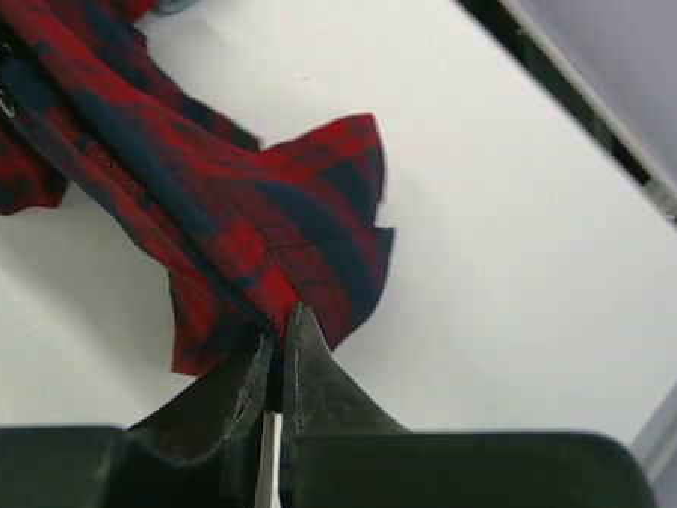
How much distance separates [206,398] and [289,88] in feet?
1.604

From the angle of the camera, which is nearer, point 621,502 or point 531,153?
point 621,502

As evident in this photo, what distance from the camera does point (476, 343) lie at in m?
0.529

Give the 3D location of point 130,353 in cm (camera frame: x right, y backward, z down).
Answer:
(-16.3, -46.0, 7.7)

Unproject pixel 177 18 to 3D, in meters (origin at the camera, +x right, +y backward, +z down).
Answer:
(-0.148, -0.536, -0.216)

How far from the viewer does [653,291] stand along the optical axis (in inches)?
23.04

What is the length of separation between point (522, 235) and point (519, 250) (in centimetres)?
1.5

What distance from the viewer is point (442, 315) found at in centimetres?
52.8

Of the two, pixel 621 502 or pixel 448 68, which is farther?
pixel 448 68

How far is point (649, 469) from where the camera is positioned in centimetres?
54.7

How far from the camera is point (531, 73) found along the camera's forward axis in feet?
2.018

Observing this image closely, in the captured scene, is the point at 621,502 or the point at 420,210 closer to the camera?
the point at 621,502

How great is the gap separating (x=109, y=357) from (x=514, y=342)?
13.52 inches

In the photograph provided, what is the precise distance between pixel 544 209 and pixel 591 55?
0.597ft

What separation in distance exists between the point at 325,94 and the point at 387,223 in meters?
0.133

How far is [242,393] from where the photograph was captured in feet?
0.298

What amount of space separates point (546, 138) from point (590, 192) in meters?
0.068

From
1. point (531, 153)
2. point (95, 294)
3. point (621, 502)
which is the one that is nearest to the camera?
point (621, 502)

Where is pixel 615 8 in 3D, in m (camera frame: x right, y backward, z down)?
(0.263, -0.574, -0.234)

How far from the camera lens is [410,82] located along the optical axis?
57.7 centimetres

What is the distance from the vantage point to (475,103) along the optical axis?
1.933 ft

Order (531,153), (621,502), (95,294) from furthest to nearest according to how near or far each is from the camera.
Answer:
1. (531,153)
2. (95,294)
3. (621,502)

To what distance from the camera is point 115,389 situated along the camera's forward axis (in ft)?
1.482
